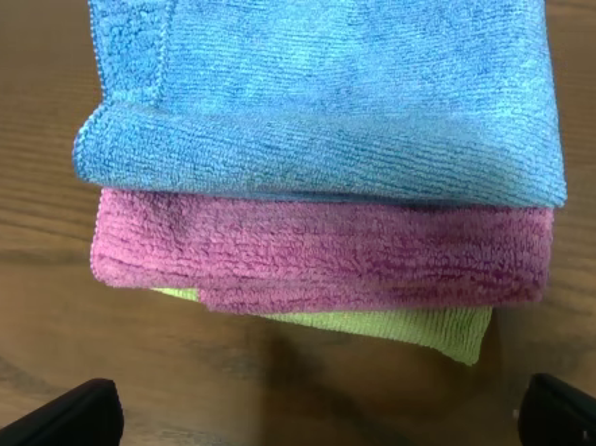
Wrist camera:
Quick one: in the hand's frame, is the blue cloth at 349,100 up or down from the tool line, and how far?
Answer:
5.1 cm up
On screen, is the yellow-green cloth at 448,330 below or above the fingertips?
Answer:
Above
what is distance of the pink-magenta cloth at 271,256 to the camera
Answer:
14.4 cm
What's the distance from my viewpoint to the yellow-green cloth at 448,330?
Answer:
16.1 cm
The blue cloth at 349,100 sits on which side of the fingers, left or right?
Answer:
Right
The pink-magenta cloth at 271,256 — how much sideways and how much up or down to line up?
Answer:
1.3 cm to the left; 0.5 cm up
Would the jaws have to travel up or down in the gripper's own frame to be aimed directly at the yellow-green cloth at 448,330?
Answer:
Down
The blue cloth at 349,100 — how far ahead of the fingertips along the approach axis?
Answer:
7.7 cm
